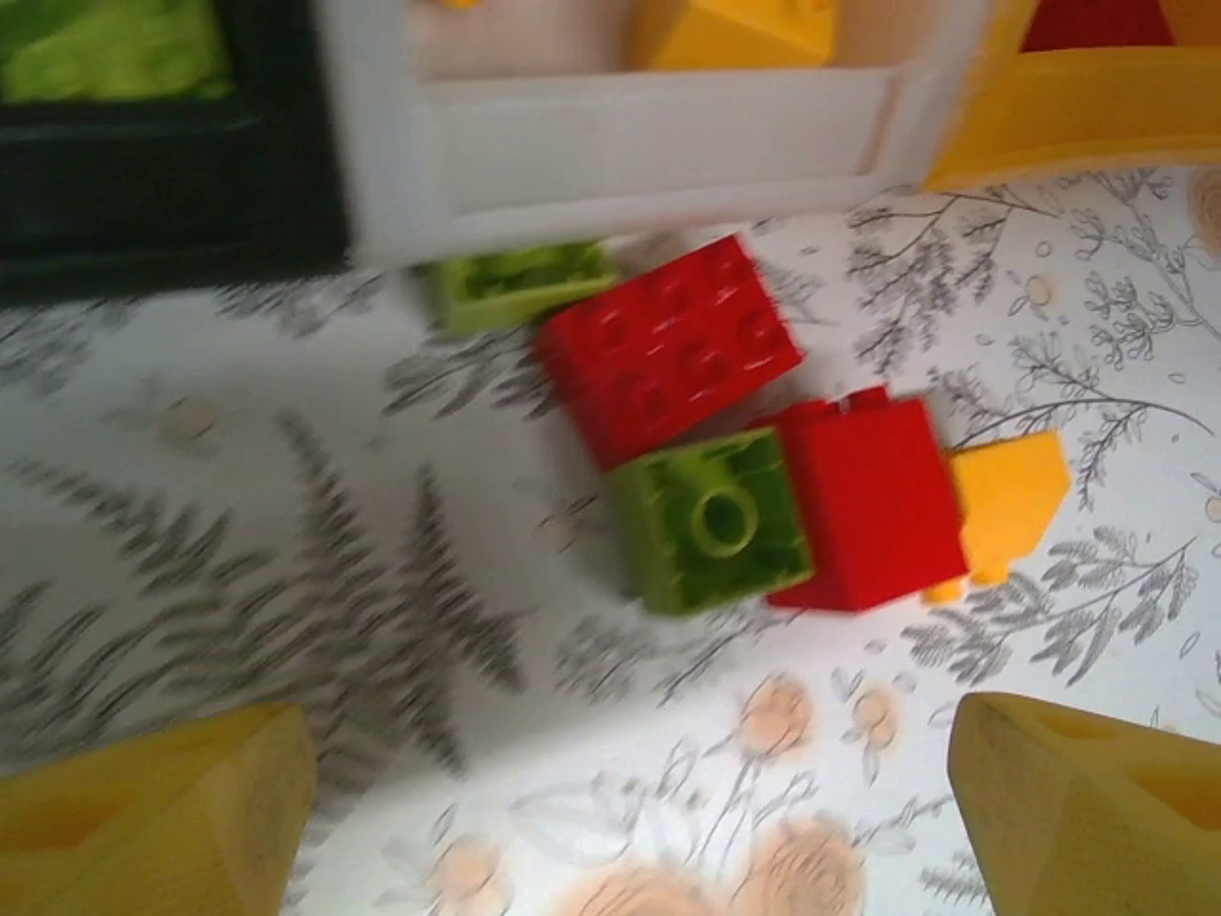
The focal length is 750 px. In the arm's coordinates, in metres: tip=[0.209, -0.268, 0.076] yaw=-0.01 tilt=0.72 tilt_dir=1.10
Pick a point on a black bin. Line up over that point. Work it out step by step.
Black bin: pixel (174, 218)
Spot straight below the gripper: (520, 681)
Gap right in the picture ≈ -0.062 m
Gap up in the picture ≈ 0.072 m
Picture right, in the arm's axes = (cos(yaw), sin(yaw)) = (cos(-0.01), sin(-0.01)) = (1.000, -0.010)
Picture up, in the arm's axes = (-sin(yaw), cos(yaw)) = (0.010, 1.000)
Move = gap right · picture right + gap up · picture up = -0.062 · (1.000, -0.010) + 0.072 · (0.010, 1.000) = (-0.061, 0.073) m
Goal = tip + move = (0.209, -0.268) + (-0.061, 0.073) = (0.148, -0.195) m
Length of the move = √((-0.061)² + 0.073²) = 0.095 m
Lined up before the move (within 0.02 m)? 0.095 ≥ 0.02, so no
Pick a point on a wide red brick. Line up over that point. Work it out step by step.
Wide red brick: pixel (668, 348)
Spot straight below the gripper: (520, 681)
Gap right in the picture ≈ 0.024 m
Gap up in the picture ≈ 0.066 m
Picture right, in the arm's axes = (cos(yaw), sin(yaw)) = (cos(-0.01), sin(-0.01)) = (1.000, -0.010)
Picture up, in the arm's axes = (-sin(yaw), cos(yaw)) = (0.010, 1.000)
Move = gap right · picture right + gap up · picture up = 0.024 · (1.000, -0.010) + 0.066 · (0.010, 1.000) = (0.025, 0.066) m
Goal = tip + move = (0.209, -0.268) + (0.025, 0.066) = (0.234, -0.202) m
Length of the move = √(0.025² + 0.066²) = 0.071 m
Lined up before the move (within 0.02 m)? 0.071 ≥ 0.02, so no
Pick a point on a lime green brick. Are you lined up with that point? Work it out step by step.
Lime green brick: pixel (710, 521)
Spot straight below the gripper: (520, 681)
Gap right in the picture ≈ 0.035 m
Gap up in the picture ≈ 0.031 m
Picture right, in the arm's axes = (cos(yaw), sin(yaw)) = (cos(-0.01), sin(-0.01)) = (1.000, -0.010)
Picture up, in the arm's axes = (-sin(yaw), cos(yaw)) = (0.010, 1.000)
Move = gap right · picture right + gap up · picture up = 0.035 · (1.000, -0.010) + 0.031 · (0.010, 1.000) = (0.035, 0.031) m
Goal = tip + move = (0.209, -0.268) + (0.035, 0.031) = (0.244, -0.237) m
Length of the move = √(0.035² + 0.031²) = 0.047 m
Lined up (within 0.02 m)? 0.047 ≥ 0.02, so no
